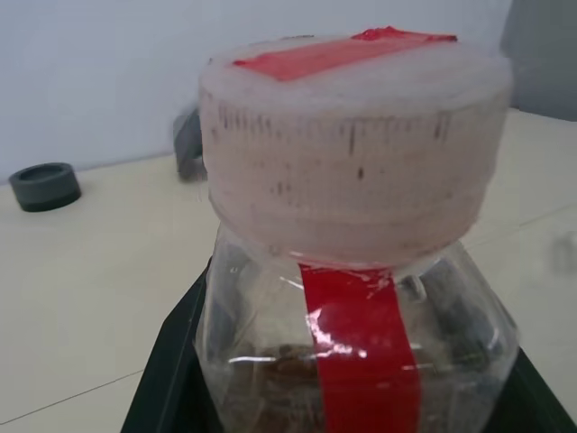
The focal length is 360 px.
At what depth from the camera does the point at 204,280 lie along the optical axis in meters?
0.077

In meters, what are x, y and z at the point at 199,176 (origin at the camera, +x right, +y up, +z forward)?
(-0.108, 0.054, 0.446)

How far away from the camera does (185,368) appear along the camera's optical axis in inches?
2.36

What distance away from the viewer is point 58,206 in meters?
0.402

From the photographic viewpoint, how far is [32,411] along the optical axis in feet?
0.644

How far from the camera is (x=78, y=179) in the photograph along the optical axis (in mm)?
467

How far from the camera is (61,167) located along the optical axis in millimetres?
420

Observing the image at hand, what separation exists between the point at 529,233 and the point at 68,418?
38.1 centimetres

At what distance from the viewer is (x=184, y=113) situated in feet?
1.683

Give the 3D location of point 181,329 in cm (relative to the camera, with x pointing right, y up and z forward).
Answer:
(-2.0, -2.1, 6.7)

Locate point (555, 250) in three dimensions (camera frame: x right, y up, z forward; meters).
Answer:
(0.232, -0.026, 0.301)

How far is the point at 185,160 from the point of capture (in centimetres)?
43.0

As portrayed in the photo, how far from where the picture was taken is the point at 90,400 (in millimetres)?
200
